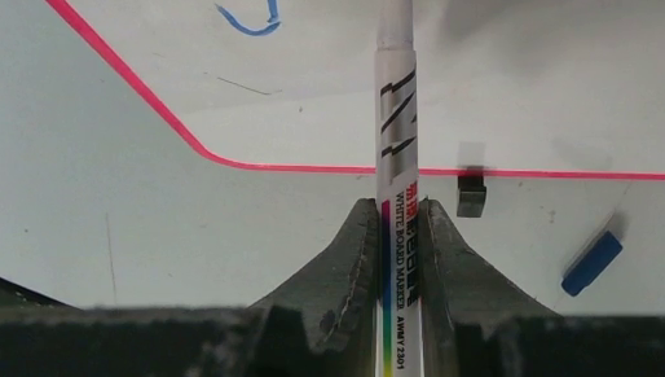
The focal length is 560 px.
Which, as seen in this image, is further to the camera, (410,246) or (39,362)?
(410,246)

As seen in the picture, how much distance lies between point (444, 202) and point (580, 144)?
0.09 metres

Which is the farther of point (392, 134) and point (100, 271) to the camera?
point (100, 271)

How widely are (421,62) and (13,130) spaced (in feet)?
0.84

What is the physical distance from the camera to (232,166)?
29.6 cm

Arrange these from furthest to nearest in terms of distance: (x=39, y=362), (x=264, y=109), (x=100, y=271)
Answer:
(x=100, y=271)
(x=264, y=109)
(x=39, y=362)

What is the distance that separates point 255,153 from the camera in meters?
0.28

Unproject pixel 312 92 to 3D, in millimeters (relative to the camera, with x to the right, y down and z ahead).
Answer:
(-7, -36, 211)

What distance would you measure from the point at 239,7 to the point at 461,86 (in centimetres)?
8.1

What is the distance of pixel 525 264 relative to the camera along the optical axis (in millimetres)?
310

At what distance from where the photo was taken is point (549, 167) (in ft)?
0.86

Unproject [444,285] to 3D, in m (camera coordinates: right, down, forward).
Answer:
(0.017, 0.015, 0.086)

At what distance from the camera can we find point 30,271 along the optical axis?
0.37 metres

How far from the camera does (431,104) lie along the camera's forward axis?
0.691ft

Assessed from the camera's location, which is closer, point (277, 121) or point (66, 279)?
point (277, 121)

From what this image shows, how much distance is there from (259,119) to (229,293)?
148mm

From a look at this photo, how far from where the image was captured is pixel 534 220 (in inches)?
11.76

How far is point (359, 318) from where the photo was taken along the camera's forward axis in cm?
7.8

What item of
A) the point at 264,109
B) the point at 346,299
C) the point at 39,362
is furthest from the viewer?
the point at 264,109

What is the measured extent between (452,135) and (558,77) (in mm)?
63

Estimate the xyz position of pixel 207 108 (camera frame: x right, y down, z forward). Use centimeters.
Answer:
(-5.0, -3.3, 23.3)

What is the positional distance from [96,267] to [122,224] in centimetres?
3.6

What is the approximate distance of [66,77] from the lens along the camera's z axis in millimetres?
316
